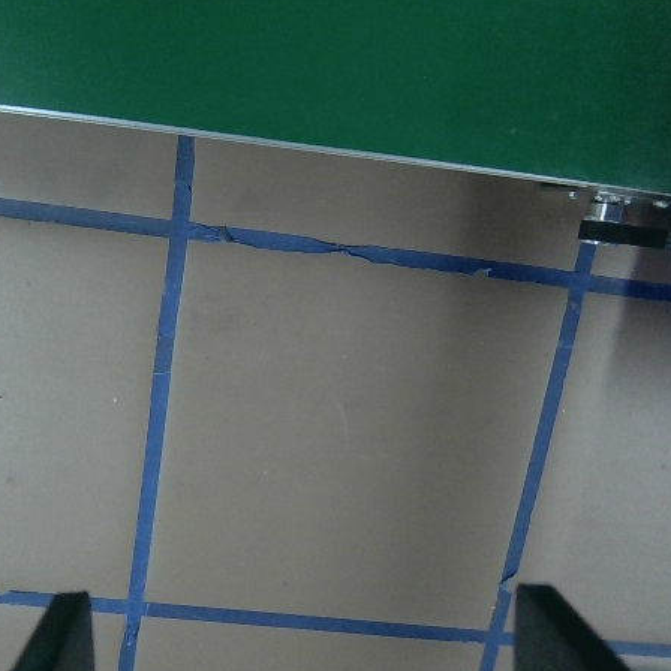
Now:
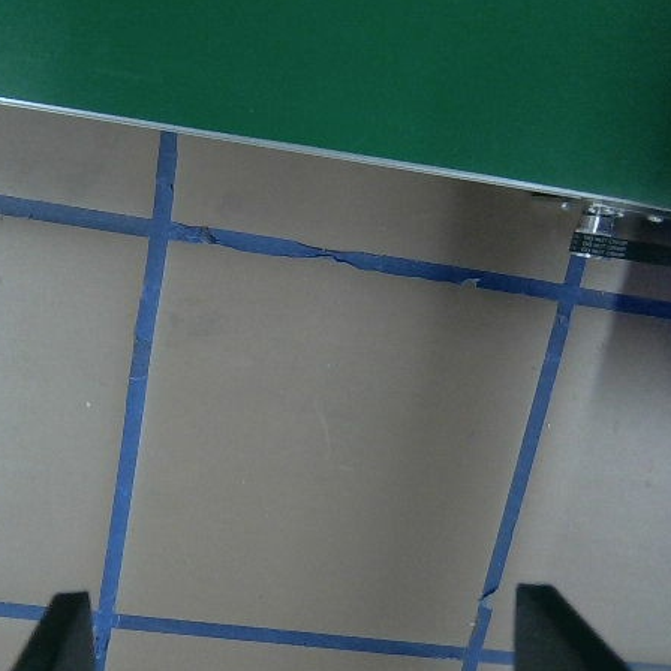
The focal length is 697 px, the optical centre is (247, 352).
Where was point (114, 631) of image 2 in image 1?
[144, 619]
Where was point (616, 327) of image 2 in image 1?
[627, 312]
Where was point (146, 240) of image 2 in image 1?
[166, 240]
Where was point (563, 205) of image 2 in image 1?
[571, 195]
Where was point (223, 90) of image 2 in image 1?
[236, 94]
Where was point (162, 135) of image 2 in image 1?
[180, 139]
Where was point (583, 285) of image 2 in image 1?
[593, 272]
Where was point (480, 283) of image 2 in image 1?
[491, 273]
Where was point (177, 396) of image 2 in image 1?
[199, 390]
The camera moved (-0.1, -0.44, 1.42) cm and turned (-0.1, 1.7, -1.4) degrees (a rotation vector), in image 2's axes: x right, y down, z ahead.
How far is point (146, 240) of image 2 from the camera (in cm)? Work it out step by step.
Same point in image 1: (166, 240)
Lens distortion: small
Corrected for the turn = (166, 240) rotated by (0.1, -1.7, 1.4) degrees = (148, 236)
Shift in y = 236 − 240 = -4 px, too small to triangulate
Depth ≈ 38.1 cm
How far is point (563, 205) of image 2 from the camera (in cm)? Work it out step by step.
Same point in image 1: (571, 195)
Lens distortion: small
Corrected for the turn = (571, 195) rotated by (0.1, -1.7, 1.4) degrees = (550, 203)
Shift in x = 550 − 563 = -13 px
Pixels from centre = 550 − 247 = 303 px
Depth = (focal length × move right − pixels from centre × move ahead) / shift = (697 × (-0.1) − 303 × 1.42) / (-13) = (-69.7 − 430.26) / (-13) = -499.96 / (-13) = 38.5 cm
